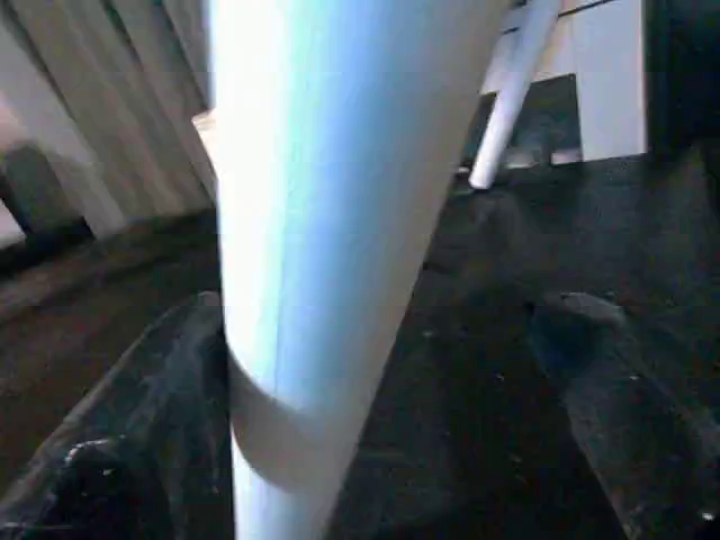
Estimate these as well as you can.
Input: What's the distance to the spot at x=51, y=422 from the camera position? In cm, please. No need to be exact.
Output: About 35 cm
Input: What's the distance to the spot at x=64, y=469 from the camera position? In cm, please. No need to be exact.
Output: About 5 cm
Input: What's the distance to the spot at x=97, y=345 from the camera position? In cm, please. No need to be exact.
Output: About 45 cm
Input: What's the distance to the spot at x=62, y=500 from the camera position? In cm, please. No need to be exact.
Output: About 5 cm
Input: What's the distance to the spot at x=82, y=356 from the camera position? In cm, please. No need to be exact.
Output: About 44 cm
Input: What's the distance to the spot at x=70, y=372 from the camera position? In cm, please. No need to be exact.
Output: About 42 cm
